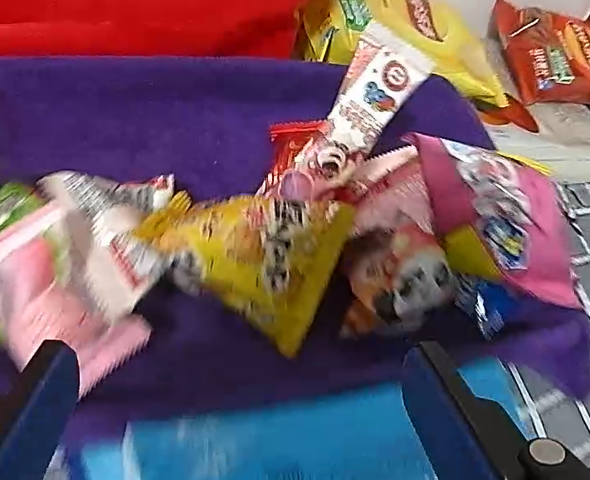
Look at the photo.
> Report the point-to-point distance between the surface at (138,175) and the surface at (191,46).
0.093 metres
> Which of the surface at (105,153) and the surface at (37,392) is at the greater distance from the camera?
the surface at (105,153)
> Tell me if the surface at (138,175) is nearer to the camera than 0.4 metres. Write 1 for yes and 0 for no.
1
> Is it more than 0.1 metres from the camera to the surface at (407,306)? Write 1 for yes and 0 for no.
1
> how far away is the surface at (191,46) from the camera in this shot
0.297 metres
